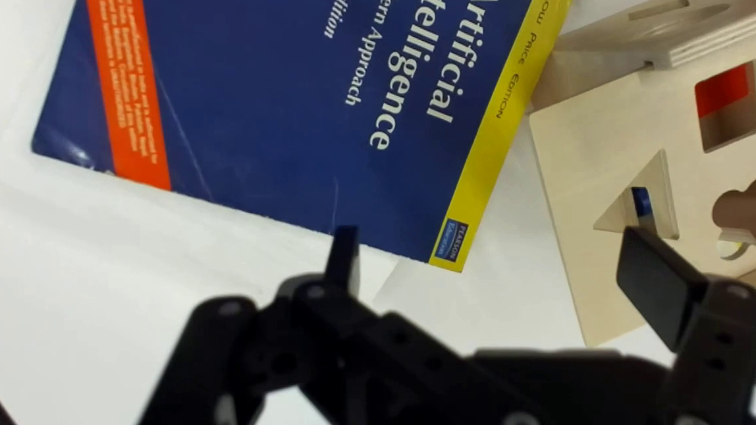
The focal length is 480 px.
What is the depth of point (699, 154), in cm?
22.8
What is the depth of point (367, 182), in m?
0.284
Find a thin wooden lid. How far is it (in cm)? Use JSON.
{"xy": [690, 177], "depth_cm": 23.0}
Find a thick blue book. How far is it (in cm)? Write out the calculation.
Location: (269, 82)
Endpoints: (77, 0), (518, 124)
Size in the image = sqrt((518 - 77)^2 + (124 - 0)^2) = 458 px
Real size: about 24.2 cm
Distance from the camera = focal length * real size / size in the image = 480 * 24.2 / 458 = 25.4 cm
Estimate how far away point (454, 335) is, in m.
0.353
